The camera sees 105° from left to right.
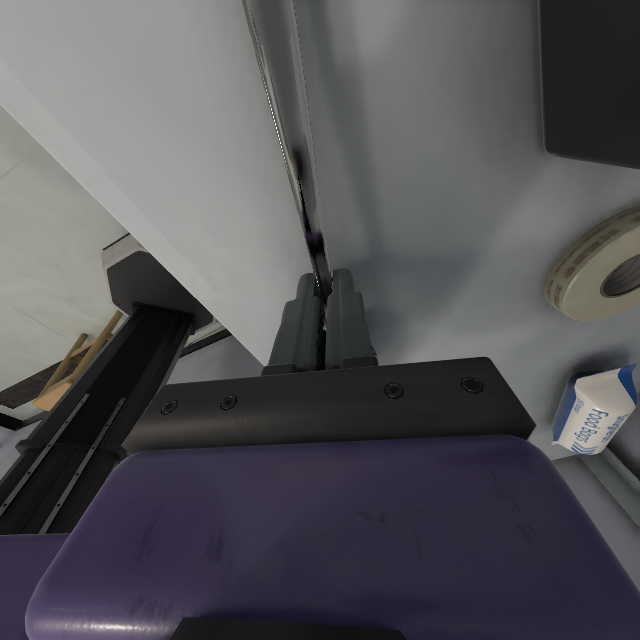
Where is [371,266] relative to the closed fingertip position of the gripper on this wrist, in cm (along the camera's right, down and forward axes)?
(3.2, -2.0, 2.4)

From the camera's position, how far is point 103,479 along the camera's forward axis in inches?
23.77

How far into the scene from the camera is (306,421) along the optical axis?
2.26 inches

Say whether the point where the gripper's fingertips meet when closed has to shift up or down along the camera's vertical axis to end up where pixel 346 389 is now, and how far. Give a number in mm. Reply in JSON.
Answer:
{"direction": "down", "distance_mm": 36}

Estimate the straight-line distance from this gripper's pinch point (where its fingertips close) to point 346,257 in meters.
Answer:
0.03

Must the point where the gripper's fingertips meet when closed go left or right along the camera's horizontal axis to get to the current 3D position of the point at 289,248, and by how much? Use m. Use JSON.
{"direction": "left", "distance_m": 0.025}

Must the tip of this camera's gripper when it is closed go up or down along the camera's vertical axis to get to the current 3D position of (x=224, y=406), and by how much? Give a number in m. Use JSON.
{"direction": "down", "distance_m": 0.041}

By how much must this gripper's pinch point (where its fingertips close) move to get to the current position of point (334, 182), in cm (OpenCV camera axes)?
(0.3, -6.0, -1.2)

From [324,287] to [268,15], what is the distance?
0.331ft

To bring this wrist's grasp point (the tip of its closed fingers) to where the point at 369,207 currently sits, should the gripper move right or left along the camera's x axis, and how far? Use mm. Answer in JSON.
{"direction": "right", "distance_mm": 25}

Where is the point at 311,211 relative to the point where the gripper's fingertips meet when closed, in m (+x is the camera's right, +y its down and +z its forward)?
(-0.009, -0.032, -0.038)

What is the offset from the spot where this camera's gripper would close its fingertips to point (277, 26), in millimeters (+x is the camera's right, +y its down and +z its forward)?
(-20, -82, -69)

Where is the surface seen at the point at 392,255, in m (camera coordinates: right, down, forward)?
(0.051, -0.045, 0.172)

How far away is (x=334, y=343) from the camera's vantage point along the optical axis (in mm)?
92

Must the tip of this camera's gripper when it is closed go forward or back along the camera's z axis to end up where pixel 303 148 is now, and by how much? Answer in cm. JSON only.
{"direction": "back", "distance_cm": 5.1}

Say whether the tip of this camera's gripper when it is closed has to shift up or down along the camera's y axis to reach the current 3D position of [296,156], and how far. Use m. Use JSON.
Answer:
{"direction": "up", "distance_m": 0.050}

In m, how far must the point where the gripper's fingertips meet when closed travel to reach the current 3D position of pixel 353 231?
0.04

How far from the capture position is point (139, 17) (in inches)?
3.82
